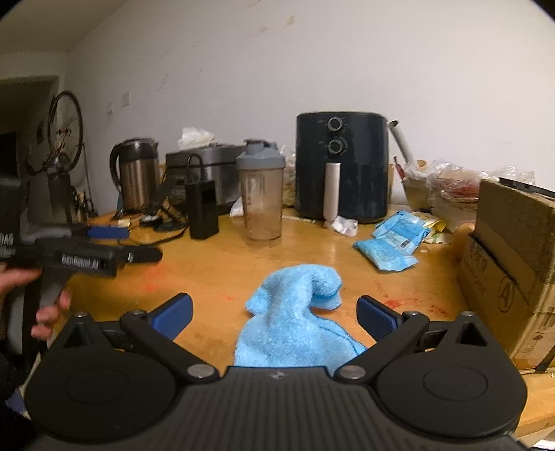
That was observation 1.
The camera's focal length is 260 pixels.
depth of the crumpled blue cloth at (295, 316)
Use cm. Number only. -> 19.5
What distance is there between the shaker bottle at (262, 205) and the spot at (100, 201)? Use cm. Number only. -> 193.7
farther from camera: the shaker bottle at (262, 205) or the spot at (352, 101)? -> spot at (352, 101)
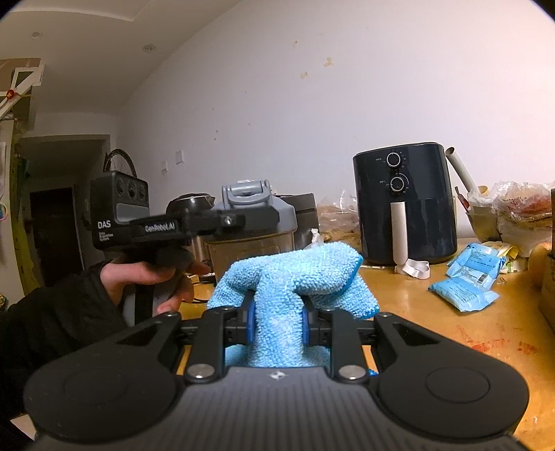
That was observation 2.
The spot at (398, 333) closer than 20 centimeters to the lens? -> yes
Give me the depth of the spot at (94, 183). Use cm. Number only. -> 20.0
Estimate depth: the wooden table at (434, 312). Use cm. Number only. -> 31.2
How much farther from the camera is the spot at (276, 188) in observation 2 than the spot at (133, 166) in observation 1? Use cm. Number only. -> 51.0
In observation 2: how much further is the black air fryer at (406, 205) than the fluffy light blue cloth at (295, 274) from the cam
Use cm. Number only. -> 41.5
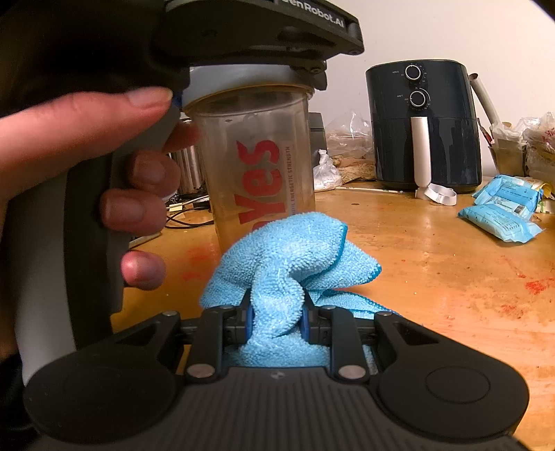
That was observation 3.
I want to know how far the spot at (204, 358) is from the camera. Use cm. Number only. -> 6.1
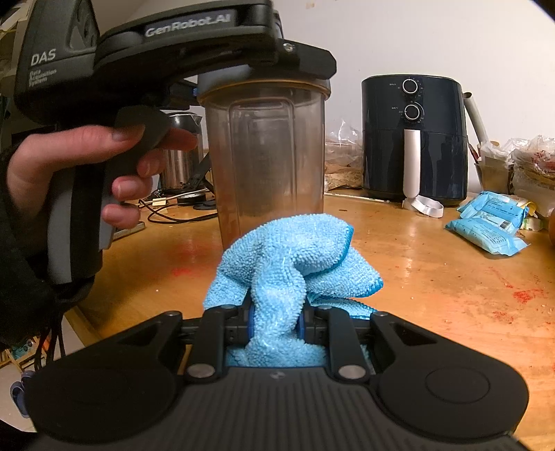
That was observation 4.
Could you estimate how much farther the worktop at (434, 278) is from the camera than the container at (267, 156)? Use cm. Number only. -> 5.8
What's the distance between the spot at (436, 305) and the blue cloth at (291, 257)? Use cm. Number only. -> 14.6
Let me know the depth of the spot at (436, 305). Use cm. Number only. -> 17.0
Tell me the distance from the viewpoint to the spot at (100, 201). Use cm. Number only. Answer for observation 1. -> 176.6
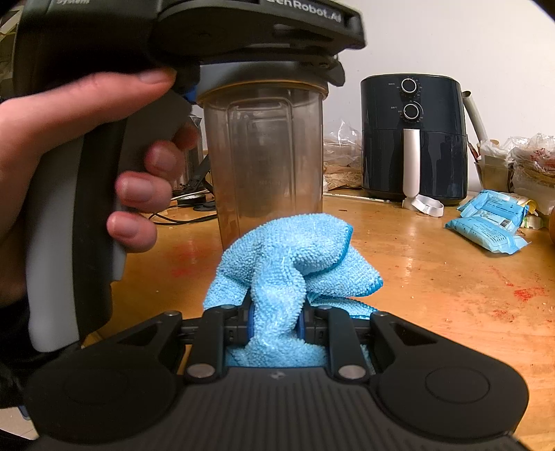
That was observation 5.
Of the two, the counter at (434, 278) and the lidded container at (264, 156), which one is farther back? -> counter
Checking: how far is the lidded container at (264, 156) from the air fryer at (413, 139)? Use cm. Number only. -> 38.6
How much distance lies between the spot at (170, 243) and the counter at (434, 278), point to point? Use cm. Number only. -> 33.2
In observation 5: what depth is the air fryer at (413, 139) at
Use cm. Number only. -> 40.6
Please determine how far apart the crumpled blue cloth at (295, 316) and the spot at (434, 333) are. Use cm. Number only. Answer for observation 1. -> 12.8
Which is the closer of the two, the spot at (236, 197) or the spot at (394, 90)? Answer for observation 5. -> spot at (236, 197)
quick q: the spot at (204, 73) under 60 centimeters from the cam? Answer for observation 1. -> no
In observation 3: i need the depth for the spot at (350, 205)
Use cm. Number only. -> 45.0
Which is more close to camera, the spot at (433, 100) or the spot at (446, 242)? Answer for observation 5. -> spot at (446, 242)
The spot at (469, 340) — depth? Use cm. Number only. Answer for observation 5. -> 12.4
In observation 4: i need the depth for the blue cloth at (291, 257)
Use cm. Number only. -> 10.4
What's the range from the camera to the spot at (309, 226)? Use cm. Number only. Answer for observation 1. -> 63.4
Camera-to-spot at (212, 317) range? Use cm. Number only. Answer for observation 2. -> 8.3
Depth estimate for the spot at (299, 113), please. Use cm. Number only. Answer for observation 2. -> 112.8
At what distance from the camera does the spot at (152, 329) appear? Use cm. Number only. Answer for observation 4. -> 7.8
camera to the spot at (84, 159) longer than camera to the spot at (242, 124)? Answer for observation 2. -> yes
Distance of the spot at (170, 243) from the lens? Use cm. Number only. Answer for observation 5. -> 34.7
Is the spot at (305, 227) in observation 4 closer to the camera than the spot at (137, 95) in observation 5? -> no
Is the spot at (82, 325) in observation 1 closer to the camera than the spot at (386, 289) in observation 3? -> yes
